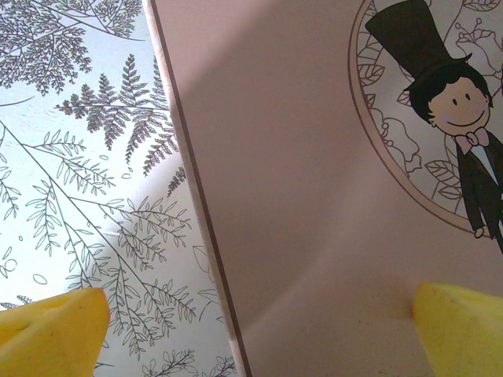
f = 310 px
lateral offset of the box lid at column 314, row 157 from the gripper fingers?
I'd say 2.0 centimeters right.
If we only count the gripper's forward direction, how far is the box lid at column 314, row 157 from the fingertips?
Still 3.6 centimeters.
